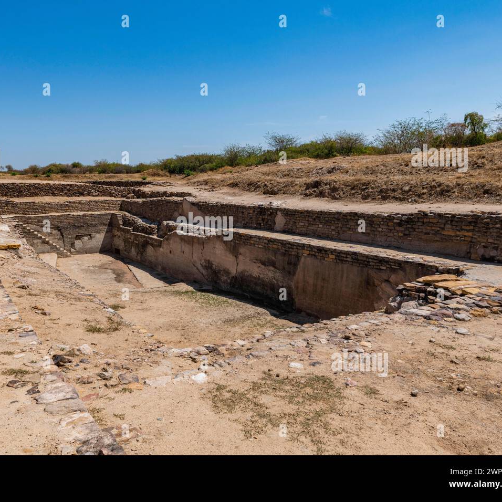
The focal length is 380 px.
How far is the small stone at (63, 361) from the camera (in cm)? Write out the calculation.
Opposite edges: (51, 359), (73, 359)
Real size: about 22.6 cm
Size in pixels = 73 - 51 = 22 px
Depth = focal length * real size / size in pixels = 380 * 22.6 / 22 = 390.4 cm
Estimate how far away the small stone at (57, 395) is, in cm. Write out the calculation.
Opposite edges: (35, 399), (77, 391)
Real size: about 32.7 cm
Size in pixels = sqrt((77 - 35)^2 + (399 - 391)^2) = 43 px
Depth = focal length * real size / size in pixels = 380 * 32.7 / 43 = 289.0 cm
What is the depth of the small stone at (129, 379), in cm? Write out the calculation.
Opposite edges: (118, 379), (137, 376)
Real size: about 19.4 cm
Size in pixels = sqrt((137 - 118)^2 + (379 - 376)^2) = 19 px
Depth = focal length * real size / size in pixels = 380 * 19.4 / 19 = 388.0 cm
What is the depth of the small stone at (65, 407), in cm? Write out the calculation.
Opposite edges: (44, 410), (84, 404)
Real size: about 29.2 cm
Size in pixels = sqrt((84 - 44)^2 + (410 - 404)^2) = 40 px
Depth = focal length * real size / size in pixels = 380 * 29.2 / 40 = 277.4 cm
